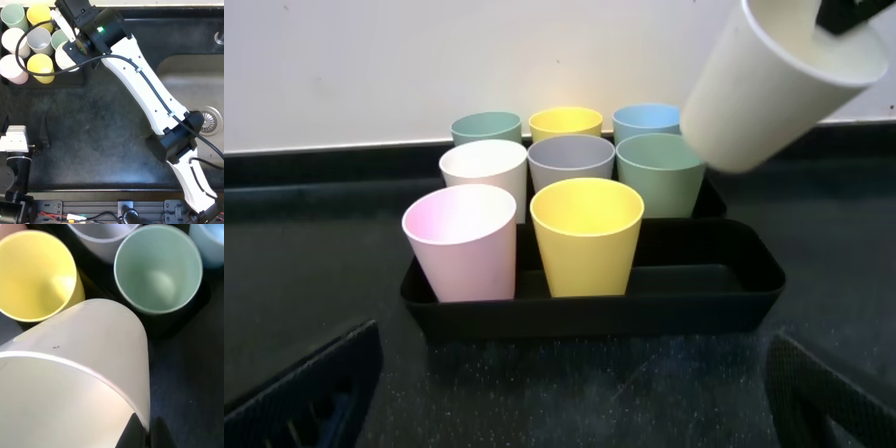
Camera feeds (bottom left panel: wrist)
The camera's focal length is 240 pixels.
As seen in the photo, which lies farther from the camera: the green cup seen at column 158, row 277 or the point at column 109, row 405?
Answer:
green cup seen at column 158, row 277
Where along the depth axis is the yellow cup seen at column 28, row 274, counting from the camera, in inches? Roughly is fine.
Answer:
10
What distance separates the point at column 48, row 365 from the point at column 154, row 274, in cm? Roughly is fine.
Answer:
17
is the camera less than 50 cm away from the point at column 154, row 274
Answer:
Yes
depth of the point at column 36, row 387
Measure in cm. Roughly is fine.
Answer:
13
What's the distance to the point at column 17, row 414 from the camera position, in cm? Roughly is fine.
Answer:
12
